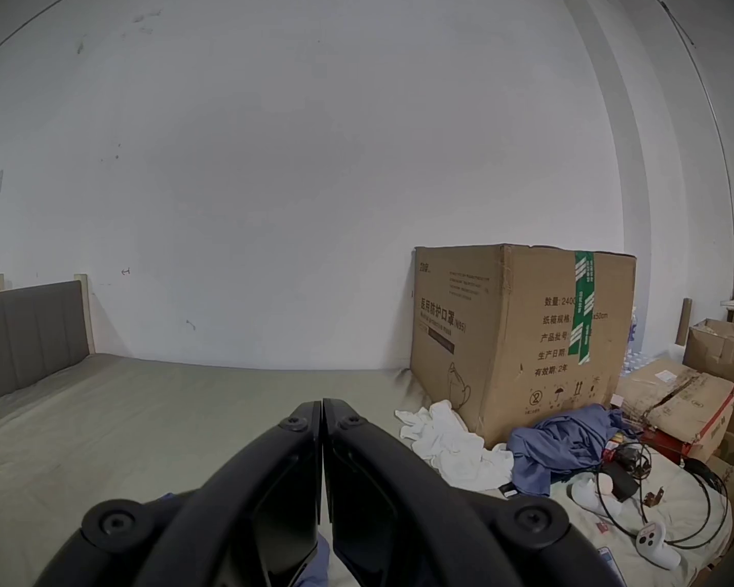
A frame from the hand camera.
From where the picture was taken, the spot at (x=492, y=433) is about 0.618 metres away.
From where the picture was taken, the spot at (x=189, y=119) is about 0.938 metres away.
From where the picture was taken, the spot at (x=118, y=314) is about 0.999 metres away.
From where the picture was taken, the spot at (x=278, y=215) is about 1.062 metres away.
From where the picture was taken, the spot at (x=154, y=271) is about 1.009 metres away.
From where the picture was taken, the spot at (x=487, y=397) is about 0.609 metres away.
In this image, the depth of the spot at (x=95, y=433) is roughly 0.469 metres.
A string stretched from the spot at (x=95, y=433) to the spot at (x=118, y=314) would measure 0.739 metres.
